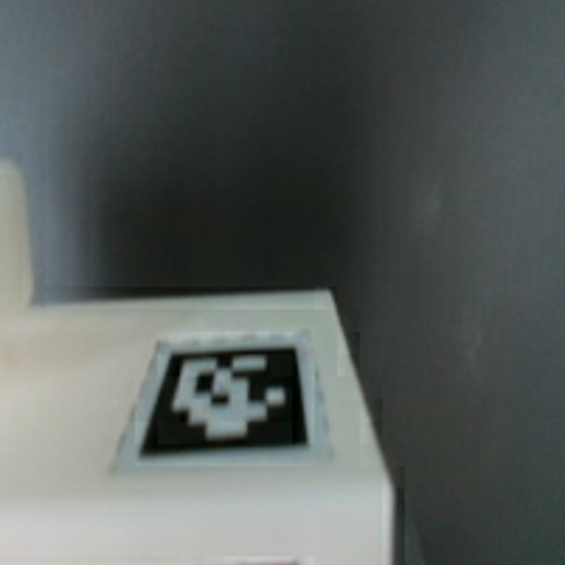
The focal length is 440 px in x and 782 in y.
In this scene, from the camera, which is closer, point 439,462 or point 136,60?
point 136,60

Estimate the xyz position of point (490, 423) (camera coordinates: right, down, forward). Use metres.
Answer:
(0.070, 0.027, 0.151)

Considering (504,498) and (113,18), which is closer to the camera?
(113,18)

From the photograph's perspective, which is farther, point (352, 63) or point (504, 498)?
point (504, 498)

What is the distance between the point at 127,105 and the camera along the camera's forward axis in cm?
13.0

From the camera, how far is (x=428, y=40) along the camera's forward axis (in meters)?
0.134

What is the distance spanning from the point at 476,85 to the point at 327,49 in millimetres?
46

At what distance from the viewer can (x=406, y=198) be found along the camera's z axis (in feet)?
0.457

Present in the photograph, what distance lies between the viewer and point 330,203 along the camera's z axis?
0.138m

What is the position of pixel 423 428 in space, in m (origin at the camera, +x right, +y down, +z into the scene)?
(0.047, 0.028, 0.150)

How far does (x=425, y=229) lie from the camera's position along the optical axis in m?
0.141

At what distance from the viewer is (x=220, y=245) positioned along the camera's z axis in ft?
0.451

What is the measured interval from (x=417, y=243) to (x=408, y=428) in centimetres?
3.5

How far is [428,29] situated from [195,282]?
8.3 cm

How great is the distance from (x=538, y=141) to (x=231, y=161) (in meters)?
0.095

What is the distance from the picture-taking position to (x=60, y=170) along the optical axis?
0.131m

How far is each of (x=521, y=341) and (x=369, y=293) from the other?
52mm

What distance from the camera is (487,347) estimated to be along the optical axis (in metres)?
0.147

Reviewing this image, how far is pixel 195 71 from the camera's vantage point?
13.0cm

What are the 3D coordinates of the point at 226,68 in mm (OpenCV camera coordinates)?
(-17, -36, 131)
